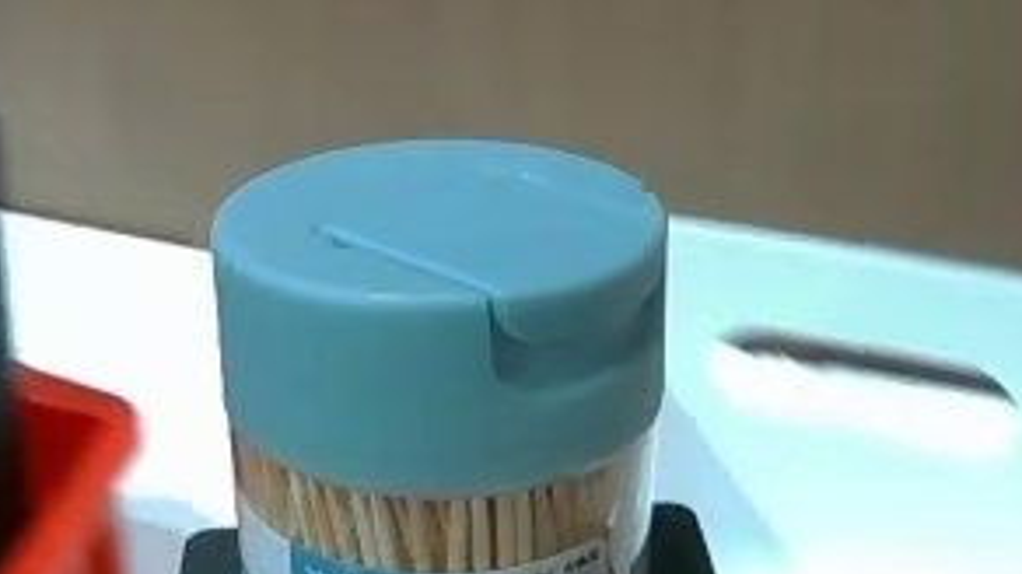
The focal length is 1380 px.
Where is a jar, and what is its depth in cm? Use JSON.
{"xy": [442, 309], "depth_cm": 11.8}
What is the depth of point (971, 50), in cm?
42.1
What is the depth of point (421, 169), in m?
0.145
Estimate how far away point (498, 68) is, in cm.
47.5
